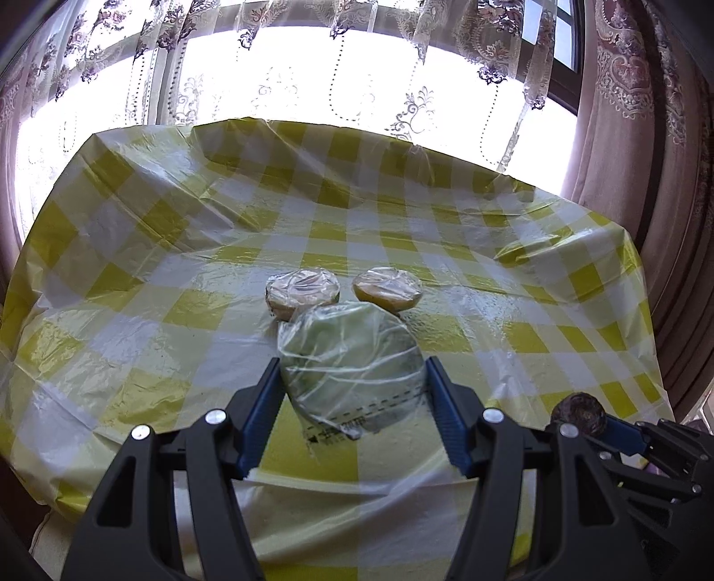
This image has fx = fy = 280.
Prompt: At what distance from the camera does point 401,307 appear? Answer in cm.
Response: about 23.7 centimetres

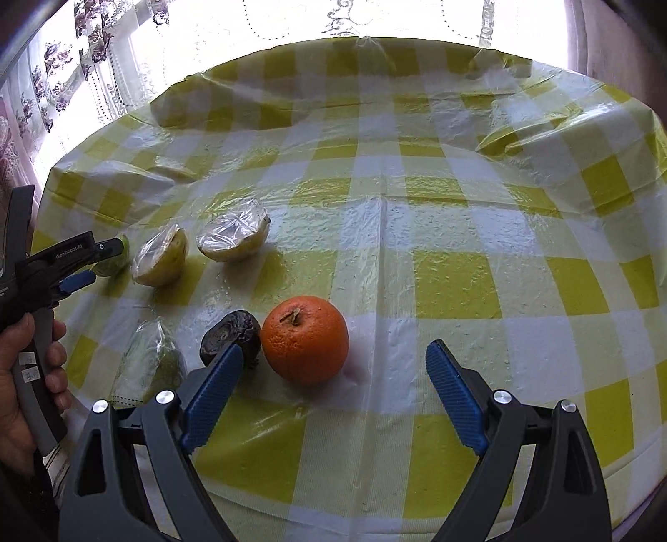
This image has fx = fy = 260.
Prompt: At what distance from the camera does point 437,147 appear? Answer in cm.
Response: about 28.6 centimetres

